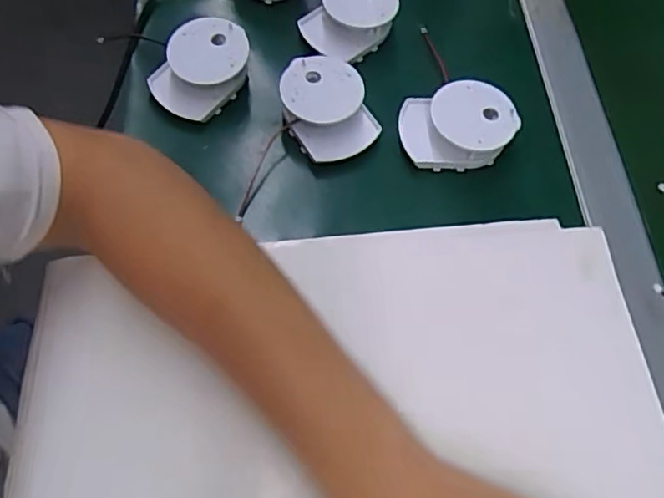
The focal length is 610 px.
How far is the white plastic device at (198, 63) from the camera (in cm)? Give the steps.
Edges: (227, 19), (176, 117)
Physical size ≈ 8.7 cm
Apparent size = √((227 − 176)² + (117 − 19)²) = 110 px
Distance from the camera = focal length × physical size ÷ apparent size = 610 × 8.7 ÷ 110 = 48.2 cm
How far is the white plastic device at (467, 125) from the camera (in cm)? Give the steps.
Edges: (397, 125), (521, 125)
Physical size ≈ 9.5 cm
Apparent size = 521 − 397 = 124 px
Distance from the camera = focal length × physical size ÷ apparent size = 610 × 9.5 ÷ 124 = 46.7 cm
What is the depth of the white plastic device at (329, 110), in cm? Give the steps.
Edges: (307, 56), (346, 161)
Physical size ≈ 8.7 cm
Apparent size = √((346 − 307)² + (161 − 56)²) = 112 px
Distance from the camera = focal length × physical size ÷ apparent size = 610 × 8.7 ÷ 112 = 47.4 cm
